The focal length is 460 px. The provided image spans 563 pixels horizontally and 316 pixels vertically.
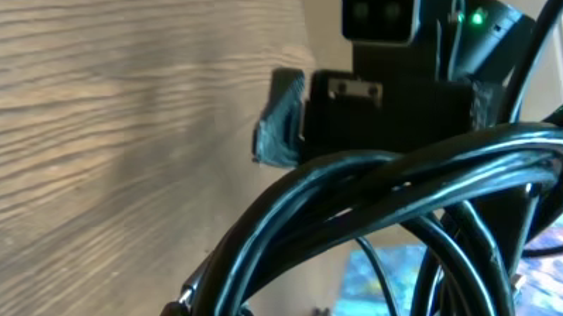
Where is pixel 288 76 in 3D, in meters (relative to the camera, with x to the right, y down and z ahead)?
(0.003, -0.050, 0.287)

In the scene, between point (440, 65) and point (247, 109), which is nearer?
point (440, 65)

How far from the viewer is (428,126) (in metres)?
0.280

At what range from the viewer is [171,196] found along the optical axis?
1.125 ft

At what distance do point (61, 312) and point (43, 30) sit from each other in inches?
6.10

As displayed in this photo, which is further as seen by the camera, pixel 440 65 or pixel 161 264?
pixel 161 264

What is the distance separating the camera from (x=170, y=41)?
0.383m

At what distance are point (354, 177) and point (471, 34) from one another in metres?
0.266

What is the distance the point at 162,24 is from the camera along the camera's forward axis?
377 mm

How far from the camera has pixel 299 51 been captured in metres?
0.855

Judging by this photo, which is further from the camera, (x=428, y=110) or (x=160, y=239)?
(x=160, y=239)

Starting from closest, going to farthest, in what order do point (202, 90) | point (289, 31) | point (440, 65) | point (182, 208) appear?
point (440, 65), point (182, 208), point (202, 90), point (289, 31)

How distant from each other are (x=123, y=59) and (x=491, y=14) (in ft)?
0.830

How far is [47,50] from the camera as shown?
242 mm

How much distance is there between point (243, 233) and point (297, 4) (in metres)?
0.864

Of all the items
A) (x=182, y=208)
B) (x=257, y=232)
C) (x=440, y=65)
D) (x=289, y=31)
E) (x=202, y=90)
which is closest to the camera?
(x=257, y=232)

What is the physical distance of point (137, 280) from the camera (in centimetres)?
28.6

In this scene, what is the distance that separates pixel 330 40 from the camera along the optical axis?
963mm

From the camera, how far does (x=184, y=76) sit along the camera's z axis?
15.66 inches

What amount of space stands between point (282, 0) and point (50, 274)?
0.670 meters

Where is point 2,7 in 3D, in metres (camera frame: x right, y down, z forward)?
(-0.142, -0.077, 0.217)

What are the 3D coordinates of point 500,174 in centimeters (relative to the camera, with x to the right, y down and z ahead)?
(4.9, 0.4, 11.1)
